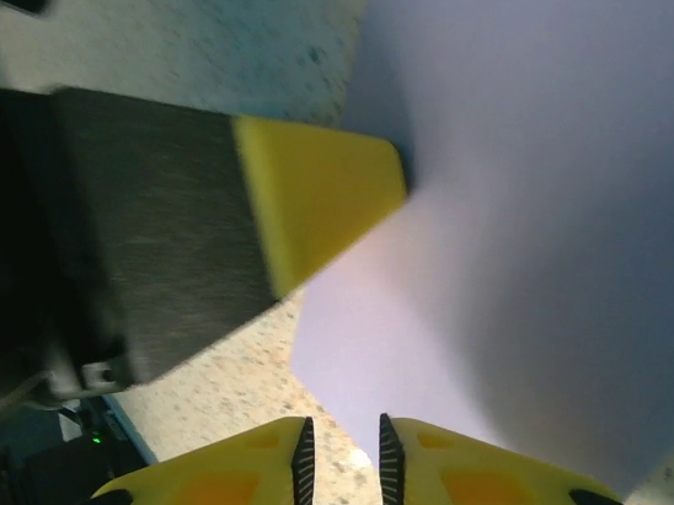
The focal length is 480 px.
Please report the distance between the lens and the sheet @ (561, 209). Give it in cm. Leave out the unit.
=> 8.7
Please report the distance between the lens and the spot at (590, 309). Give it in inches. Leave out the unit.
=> 3.4
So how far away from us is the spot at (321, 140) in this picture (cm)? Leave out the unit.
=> 9.4
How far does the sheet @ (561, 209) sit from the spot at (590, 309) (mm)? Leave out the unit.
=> 19
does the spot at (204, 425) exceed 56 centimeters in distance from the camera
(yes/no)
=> no
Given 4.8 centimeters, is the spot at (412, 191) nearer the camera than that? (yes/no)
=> no
